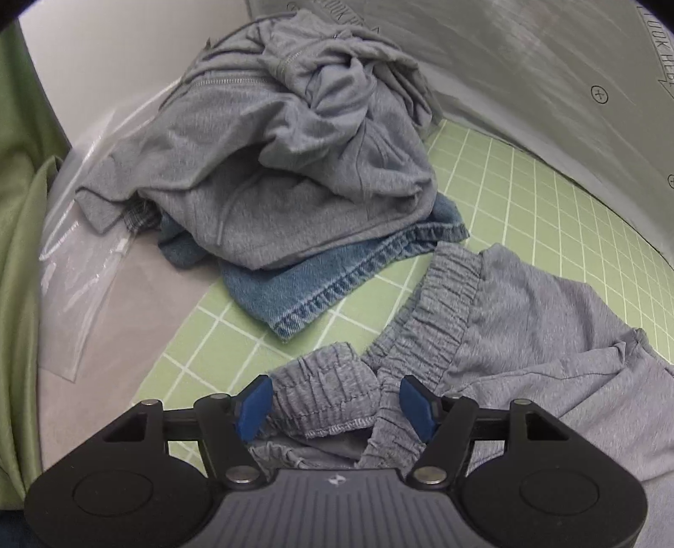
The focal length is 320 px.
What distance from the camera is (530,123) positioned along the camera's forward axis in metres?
0.398

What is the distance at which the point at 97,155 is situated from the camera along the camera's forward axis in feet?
0.926

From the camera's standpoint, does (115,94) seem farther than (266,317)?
Yes

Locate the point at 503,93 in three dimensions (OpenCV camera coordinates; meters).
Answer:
(0.259, -0.292, 0.391)

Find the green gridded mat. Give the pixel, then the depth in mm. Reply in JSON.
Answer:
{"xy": [528, 198], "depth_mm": 357}

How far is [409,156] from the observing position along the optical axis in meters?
0.304

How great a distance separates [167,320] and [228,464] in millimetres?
208

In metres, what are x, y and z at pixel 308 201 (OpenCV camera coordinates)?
(-0.023, -0.058, 0.248)

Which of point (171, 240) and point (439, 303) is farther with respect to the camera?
point (171, 240)

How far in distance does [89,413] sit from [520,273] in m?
0.393

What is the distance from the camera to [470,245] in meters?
0.296

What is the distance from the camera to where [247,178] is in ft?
0.791

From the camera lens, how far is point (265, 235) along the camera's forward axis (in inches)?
9.38

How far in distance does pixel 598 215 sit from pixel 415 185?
0.359 meters

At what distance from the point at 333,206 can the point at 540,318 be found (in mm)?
203

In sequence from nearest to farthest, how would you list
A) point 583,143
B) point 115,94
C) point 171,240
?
point 171,240, point 115,94, point 583,143

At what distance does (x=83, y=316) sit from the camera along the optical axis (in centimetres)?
22.1

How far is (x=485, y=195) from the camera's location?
1.139 feet
